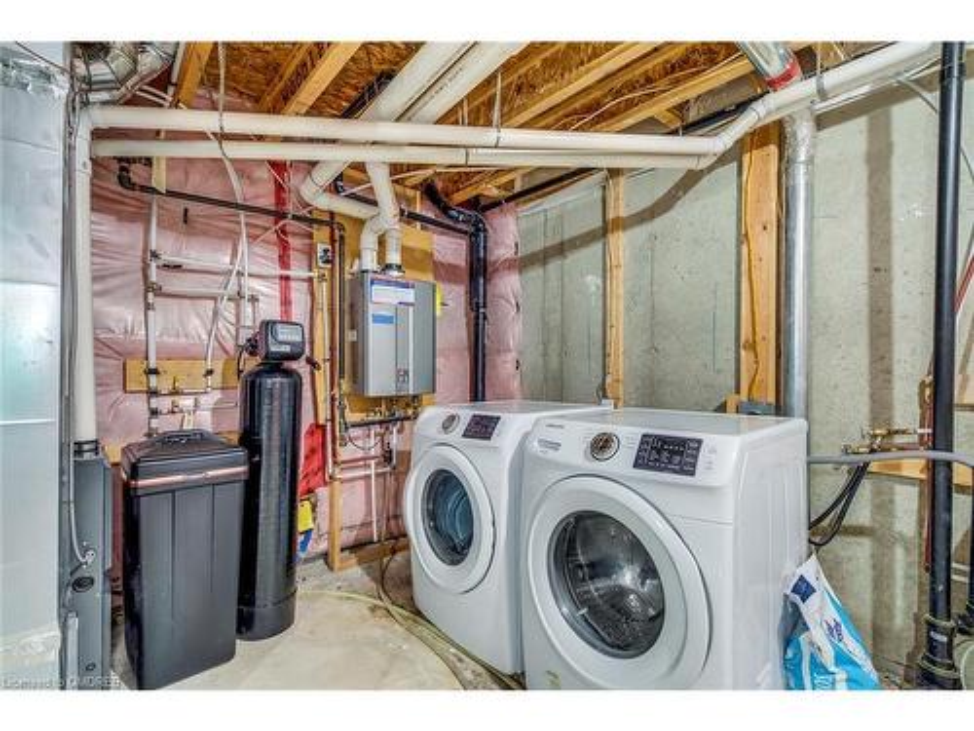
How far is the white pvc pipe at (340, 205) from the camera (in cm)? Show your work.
Edges: (302, 195), (376, 214)
True span ≈ 41.6 cm
Apparent span = √((376 − 302)² + (214 − 195)²) = 76 px
Focal length ≈ 490 px
Distance from the camera = focal length × true span ÷ apparent span = 490 × 41.6 ÷ 76 = 268.2 cm
